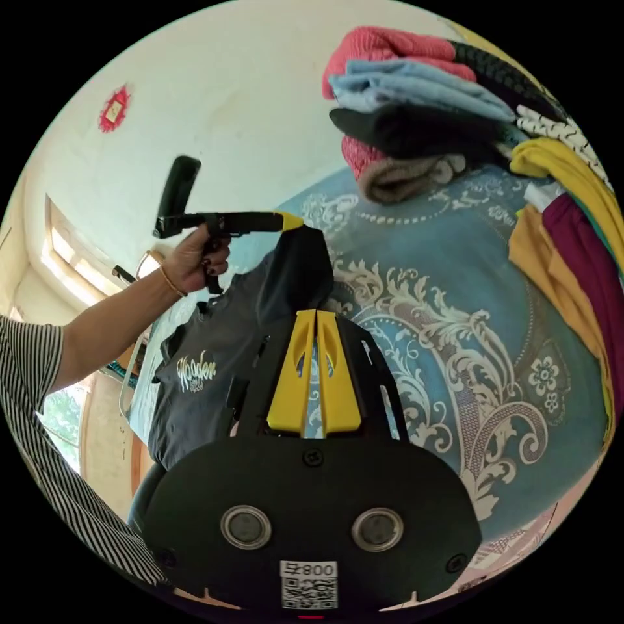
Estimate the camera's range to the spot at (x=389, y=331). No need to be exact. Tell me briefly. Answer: Relative to the camera, the spot at (x=389, y=331) sits at a depth of 8 inches.
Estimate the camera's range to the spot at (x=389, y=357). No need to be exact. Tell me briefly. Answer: Relative to the camera, the spot at (x=389, y=357) sits at a depth of 7 inches.
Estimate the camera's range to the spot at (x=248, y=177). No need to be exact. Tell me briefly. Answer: Relative to the camera, the spot at (x=248, y=177) sits at a depth of 23 inches.
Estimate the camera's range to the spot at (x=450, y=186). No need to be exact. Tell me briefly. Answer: Relative to the camera, the spot at (x=450, y=186) sits at a depth of 9 inches.
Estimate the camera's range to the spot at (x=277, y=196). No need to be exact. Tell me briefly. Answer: Relative to the camera, the spot at (x=277, y=196) sits at a depth of 26 inches.
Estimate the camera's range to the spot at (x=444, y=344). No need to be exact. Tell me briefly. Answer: Relative to the camera, the spot at (x=444, y=344) sits at a depth of 6 inches.
